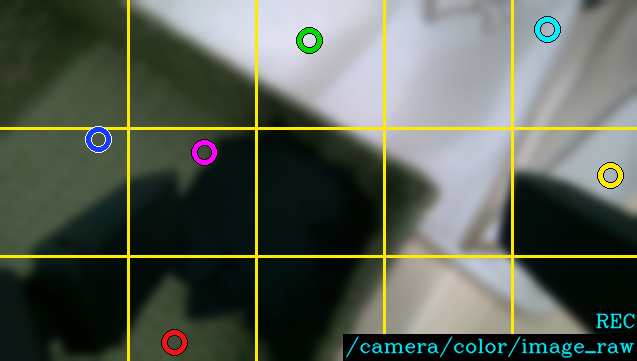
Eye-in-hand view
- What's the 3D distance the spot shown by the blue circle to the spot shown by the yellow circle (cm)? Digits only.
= 45.7
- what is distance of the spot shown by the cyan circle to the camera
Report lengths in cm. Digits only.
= 24.4
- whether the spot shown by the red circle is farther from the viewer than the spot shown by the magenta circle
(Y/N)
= N
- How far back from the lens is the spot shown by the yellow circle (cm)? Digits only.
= 28.1
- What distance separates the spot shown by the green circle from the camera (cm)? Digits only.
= 31.4
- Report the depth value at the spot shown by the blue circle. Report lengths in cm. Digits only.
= 29.7
